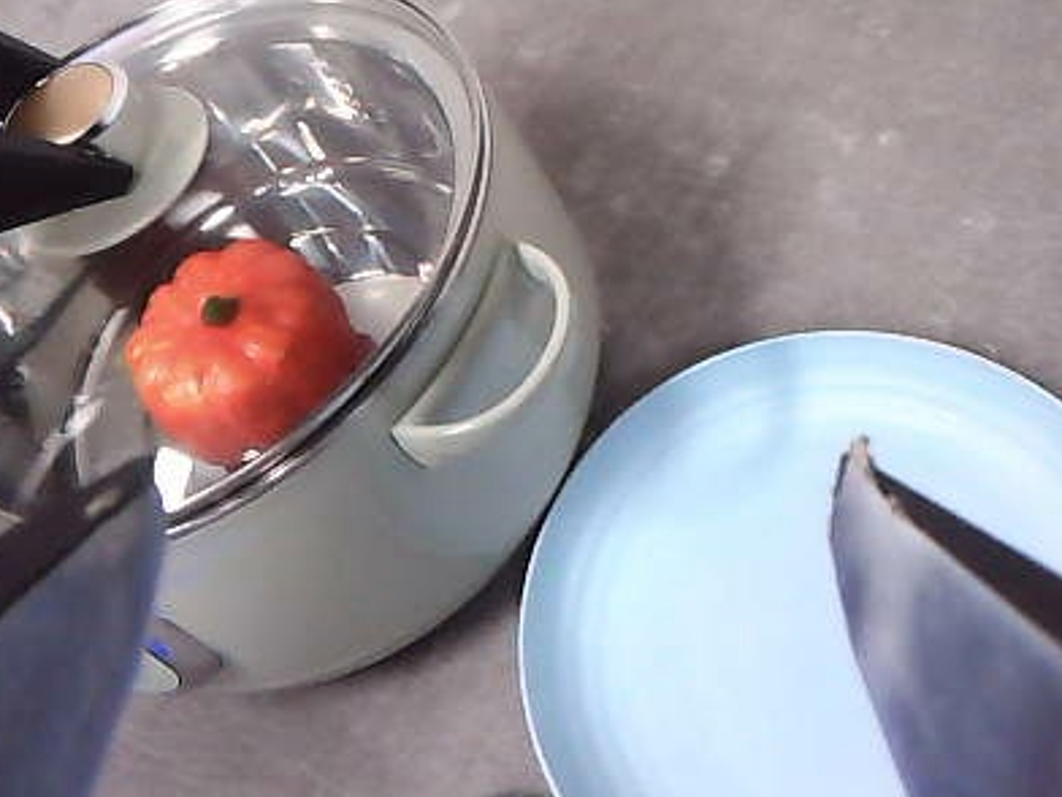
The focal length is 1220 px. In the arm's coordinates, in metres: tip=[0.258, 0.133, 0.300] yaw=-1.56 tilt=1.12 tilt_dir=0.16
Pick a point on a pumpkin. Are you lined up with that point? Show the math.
Pumpkin: pixel (242, 351)
Where the gripper would land if lowered straight down: below the picture
Gap right in the picture: about -0.145 m
Gap up in the picture: about 0.177 m
Picture right, in the arm's axes = (cos(yaw), sin(yaw)) = (cos(-1.56), sin(-1.56)) = (0.011, -1.000)
Picture up, in the arm's axes = (-sin(yaw), cos(yaw)) = (1.000, 0.011)
Move = gap right * picture right + gap up * picture up = -0.145 * (0.011, -1.000) + 0.177 * (1.000, 0.011) = (0.175, 0.147) m
Goal = tip + move = (0.258, 0.133) + (0.175, 0.147) = (0.433, 0.280) m
Length of the move = sqrt(0.175^2 + 0.147^2) = 0.229 m
Lined up (within 0.02 m)? 0.229 >= 0.02, so no
